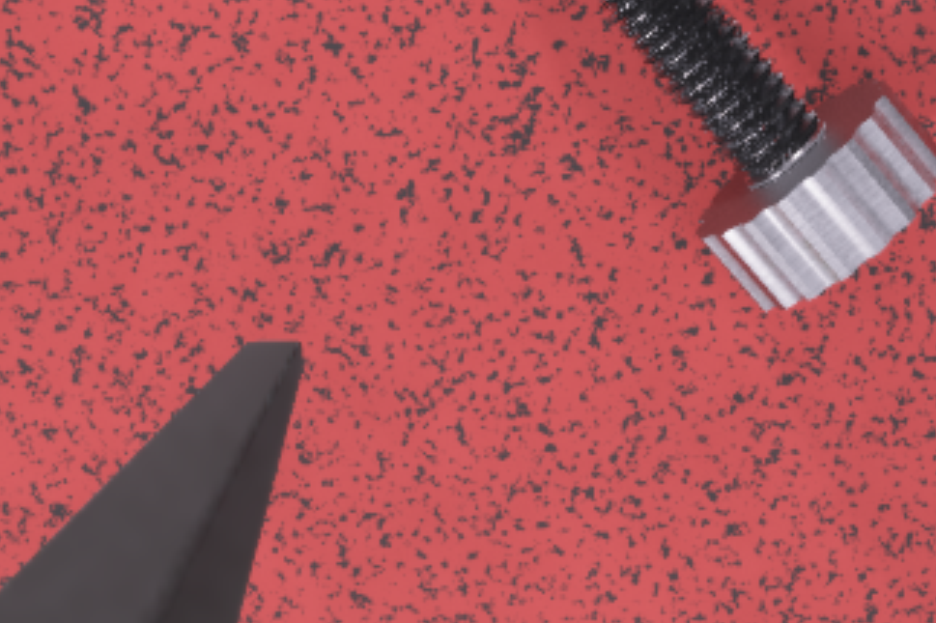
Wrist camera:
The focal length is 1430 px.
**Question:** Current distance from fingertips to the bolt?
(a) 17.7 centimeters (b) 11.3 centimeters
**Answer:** b

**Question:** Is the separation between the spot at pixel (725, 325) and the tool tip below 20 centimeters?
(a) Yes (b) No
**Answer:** a

